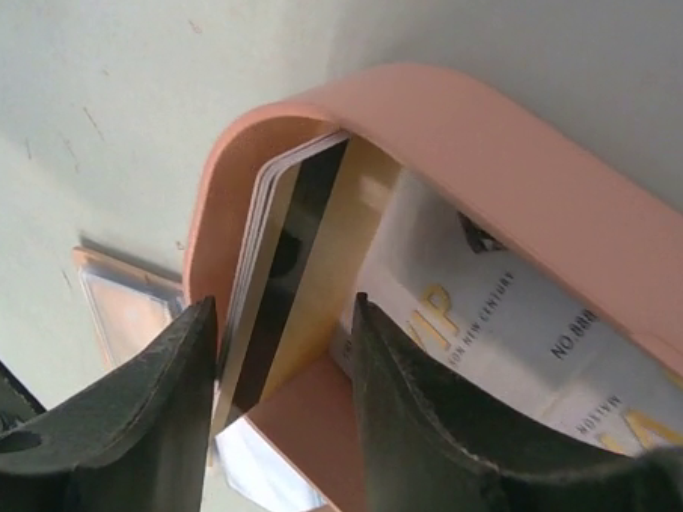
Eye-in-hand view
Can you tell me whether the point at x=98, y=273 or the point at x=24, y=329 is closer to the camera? the point at x=98, y=273
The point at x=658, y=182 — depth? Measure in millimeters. 127 millimeters
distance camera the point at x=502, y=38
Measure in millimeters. 132 millimeters
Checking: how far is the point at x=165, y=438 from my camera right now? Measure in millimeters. 83 millimeters
